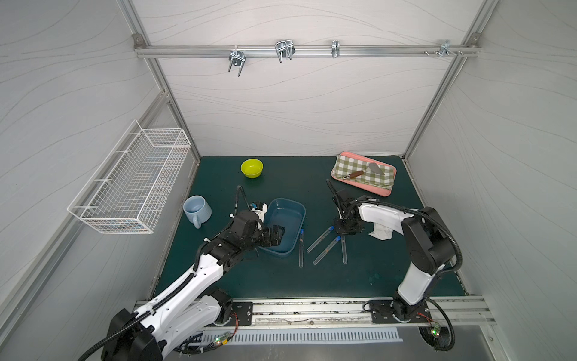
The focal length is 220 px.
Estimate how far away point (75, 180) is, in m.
0.569
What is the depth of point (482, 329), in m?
0.729
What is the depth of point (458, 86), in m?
0.905
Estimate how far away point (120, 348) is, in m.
0.417
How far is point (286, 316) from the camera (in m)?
0.751
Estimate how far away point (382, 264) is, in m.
0.864
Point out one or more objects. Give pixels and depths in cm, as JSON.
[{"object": "yellow-green plastic bowl", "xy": [251, 168], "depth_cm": 114.6}, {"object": "pink tray", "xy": [386, 192], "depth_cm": 107.3}, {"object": "green checkered cloth", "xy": [343, 166], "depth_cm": 119.0}, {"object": "small metal ring hook", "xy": [335, 51], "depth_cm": 79.3}, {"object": "spatula with wooden handle", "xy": [372, 167], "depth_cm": 118.1}, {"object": "metal clamp hook", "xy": [284, 49], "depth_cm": 78.4}]
